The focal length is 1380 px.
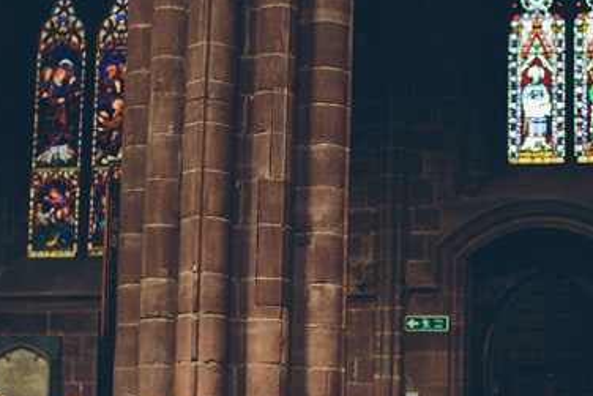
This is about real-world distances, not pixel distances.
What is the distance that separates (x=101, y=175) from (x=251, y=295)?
307 inches

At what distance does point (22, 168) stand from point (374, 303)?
16.0ft

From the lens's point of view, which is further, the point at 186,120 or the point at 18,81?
the point at 18,81

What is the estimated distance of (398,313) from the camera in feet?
52.1

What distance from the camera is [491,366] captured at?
16301 mm

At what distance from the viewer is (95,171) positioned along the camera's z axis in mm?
17738

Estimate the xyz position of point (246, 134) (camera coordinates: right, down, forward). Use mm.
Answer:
(-367, -471, 10507)

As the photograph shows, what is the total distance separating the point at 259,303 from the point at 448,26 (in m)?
7.25

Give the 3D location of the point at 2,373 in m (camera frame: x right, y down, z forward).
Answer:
(-3.50, 2.10, 16.87)

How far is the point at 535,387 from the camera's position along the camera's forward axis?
16.2m

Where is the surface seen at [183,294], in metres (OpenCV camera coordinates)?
(-0.82, 0.70, 10.16)

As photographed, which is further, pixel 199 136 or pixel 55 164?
pixel 55 164

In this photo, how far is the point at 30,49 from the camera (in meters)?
18.1

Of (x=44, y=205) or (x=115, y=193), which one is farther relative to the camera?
(x=44, y=205)

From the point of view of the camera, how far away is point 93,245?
689 inches

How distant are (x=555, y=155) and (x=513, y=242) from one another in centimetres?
117

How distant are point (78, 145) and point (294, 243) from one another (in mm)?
7901

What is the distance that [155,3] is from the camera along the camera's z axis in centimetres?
1089

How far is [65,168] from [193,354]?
8.20 meters

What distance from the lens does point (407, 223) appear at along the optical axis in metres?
16.2

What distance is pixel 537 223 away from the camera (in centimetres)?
1583
